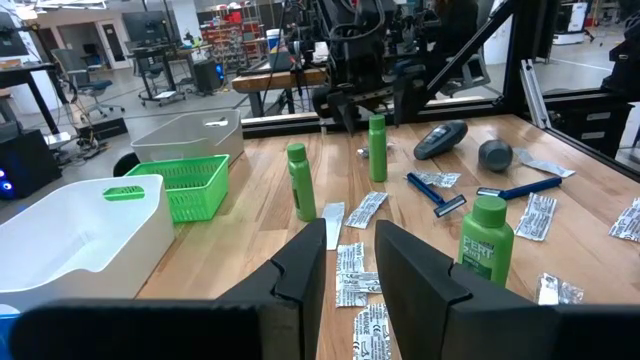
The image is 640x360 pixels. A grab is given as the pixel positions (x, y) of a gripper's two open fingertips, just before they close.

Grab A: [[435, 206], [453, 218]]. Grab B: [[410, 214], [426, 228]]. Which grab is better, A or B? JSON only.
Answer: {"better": "A", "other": "misses"}

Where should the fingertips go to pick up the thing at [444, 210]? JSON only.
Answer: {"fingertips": [[435, 200], [462, 224]]}

